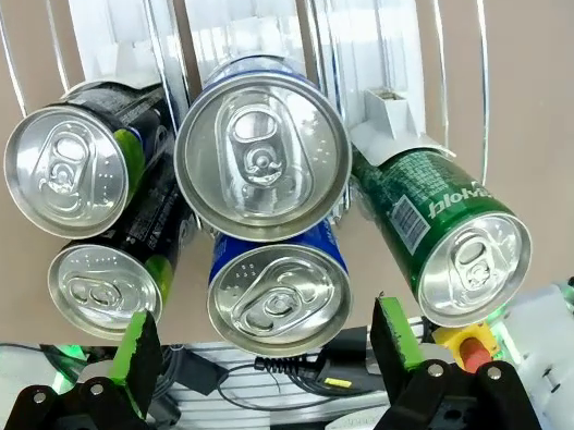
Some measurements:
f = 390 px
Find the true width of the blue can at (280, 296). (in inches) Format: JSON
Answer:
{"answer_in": 1.9}
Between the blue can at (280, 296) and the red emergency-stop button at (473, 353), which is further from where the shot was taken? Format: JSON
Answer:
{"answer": "red emergency-stop button"}
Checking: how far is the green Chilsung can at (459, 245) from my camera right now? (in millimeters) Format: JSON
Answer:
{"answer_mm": 122}
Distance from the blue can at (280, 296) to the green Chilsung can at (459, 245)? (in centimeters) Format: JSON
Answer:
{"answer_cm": 6.6}
